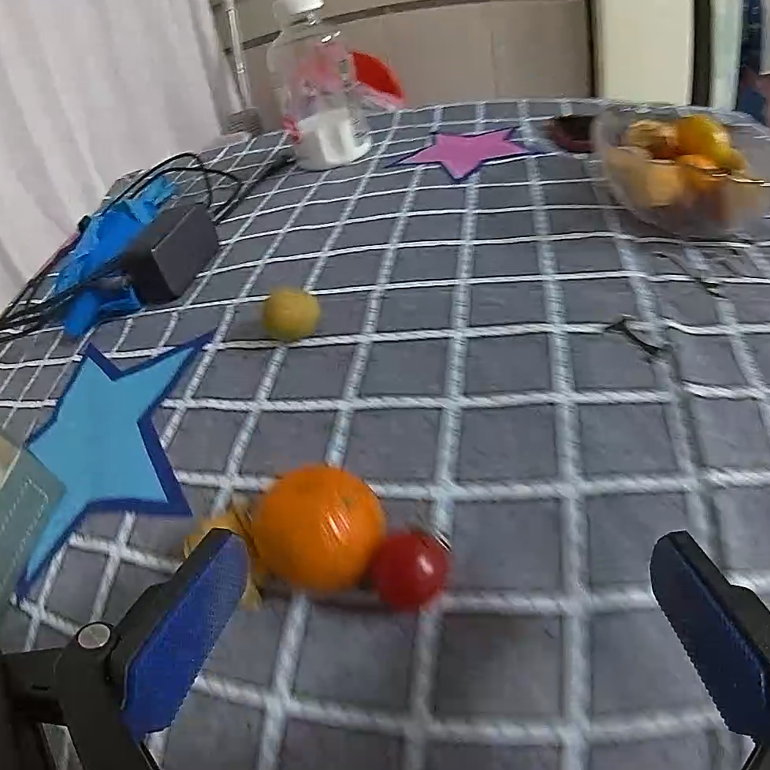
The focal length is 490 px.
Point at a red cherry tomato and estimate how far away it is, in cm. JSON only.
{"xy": [412, 563], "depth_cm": 12.7}
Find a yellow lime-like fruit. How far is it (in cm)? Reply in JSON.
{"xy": [290, 314], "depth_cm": 21.2}
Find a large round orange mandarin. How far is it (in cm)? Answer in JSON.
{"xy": [316, 535], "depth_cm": 12.6}
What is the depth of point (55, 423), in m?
0.211
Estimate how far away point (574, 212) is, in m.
0.270
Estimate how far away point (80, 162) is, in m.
0.672
